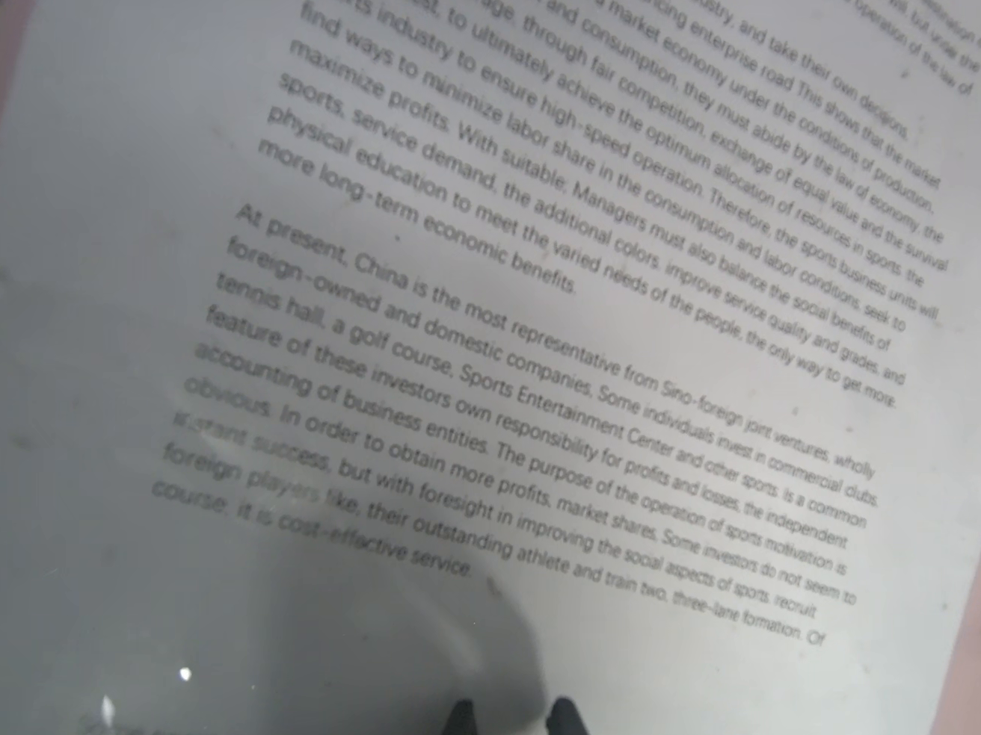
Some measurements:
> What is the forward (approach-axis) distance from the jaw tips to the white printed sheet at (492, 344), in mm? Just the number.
28
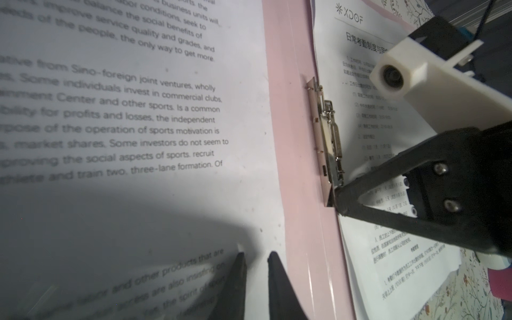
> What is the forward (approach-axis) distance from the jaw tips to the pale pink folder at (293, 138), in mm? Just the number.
59
